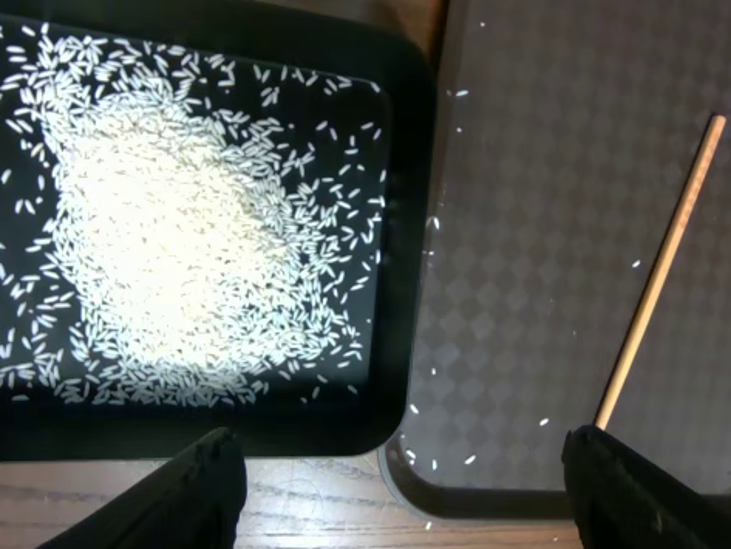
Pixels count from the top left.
Operator: Range to the spot at (635, 333)?
Robot: It's 29.1 cm away.
Operator: Please tell me the depth of the spot at (73, 101) as seen from the camera.
Robot: 22.5 cm.
Operator: How far back from the lens is the spot at (343, 333)?
Robot: Roughly 25.7 cm from the viewpoint.
Operator: From the camera, how far is the spot at (713, 347)?
Robot: Estimated at 30.4 cm.
Operator: depth of the spot at (563, 75)
Robot: 26.9 cm, roughly.
